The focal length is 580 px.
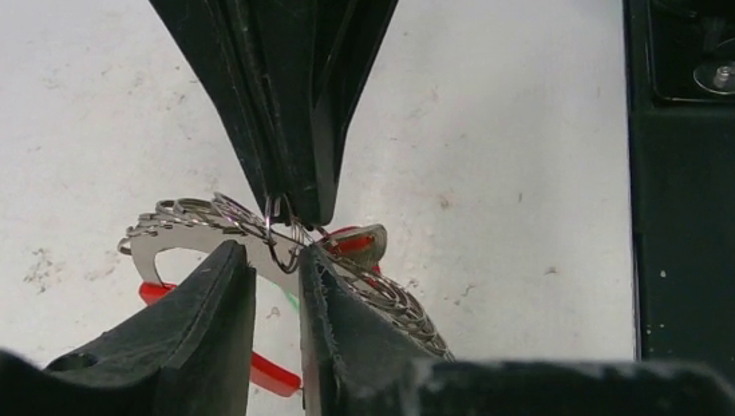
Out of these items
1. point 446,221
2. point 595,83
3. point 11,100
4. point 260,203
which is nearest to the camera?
point 260,203

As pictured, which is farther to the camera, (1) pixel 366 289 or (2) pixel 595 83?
(2) pixel 595 83

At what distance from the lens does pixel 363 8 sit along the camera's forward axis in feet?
0.539

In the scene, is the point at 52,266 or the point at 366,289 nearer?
the point at 366,289

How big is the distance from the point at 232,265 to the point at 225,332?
0.071ft

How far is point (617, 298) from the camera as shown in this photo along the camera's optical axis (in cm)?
30.5

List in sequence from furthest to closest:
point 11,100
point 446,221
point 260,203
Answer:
point 11,100 > point 446,221 > point 260,203

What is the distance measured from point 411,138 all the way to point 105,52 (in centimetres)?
31.1

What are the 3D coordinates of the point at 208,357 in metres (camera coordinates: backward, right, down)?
(-0.083, -0.023, 0.022)

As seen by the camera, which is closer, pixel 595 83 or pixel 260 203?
pixel 260 203

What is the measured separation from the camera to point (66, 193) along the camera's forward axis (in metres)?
0.403

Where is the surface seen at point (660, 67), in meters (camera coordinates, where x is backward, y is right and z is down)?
(-0.385, 0.182, -0.089)

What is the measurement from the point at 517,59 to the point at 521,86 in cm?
2.7

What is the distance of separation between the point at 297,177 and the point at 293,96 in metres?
0.023

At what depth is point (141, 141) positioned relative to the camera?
425mm

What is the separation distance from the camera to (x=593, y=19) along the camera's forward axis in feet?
1.419

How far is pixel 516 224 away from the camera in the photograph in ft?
1.111

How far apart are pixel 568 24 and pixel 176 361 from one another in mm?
425

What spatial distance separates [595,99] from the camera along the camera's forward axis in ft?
1.268

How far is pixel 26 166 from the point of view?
1.404 ft

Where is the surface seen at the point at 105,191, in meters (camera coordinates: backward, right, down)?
(-0.399, -0.190, -0.011)

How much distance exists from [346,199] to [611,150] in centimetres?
15.9

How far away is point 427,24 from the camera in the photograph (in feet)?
1.498
